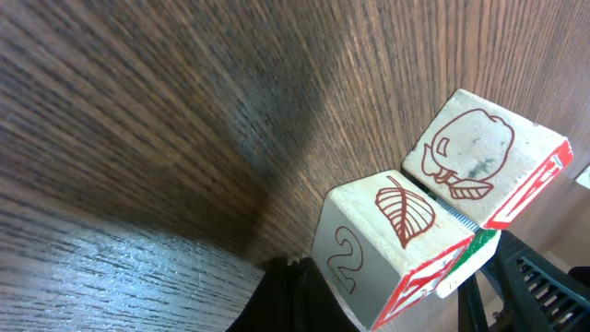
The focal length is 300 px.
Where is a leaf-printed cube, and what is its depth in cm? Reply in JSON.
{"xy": [392, 241], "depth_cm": 7.3}
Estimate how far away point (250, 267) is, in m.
0.09
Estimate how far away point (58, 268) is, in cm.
5.5
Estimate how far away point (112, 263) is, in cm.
6.0
